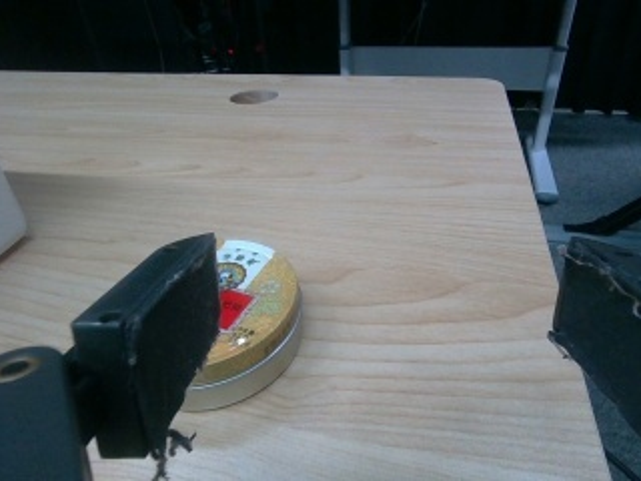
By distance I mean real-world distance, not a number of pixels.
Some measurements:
[INFO] range the point at (257,293) to the point at (549,313): 0.122 meters
[INFO] the point at (377,119) depth (from camera): 0.381 meters
[INFO] the point at (141,329) depth estimate: 0.065 meters
[INFO] the point at (549,313) depth estimate: 0.179 meters
[INFO] real distance the point at (141,329) to the point at (119,135): 0.366 meters
[INFO] the point at (119,135) or the point at (135,51) farther away: The point at (135,51)
[INFO] depth of the point at (467,429): 0.140 meters
[INFO] est. distance the point at (467,429) to the point at (377,119): 0.295 meters
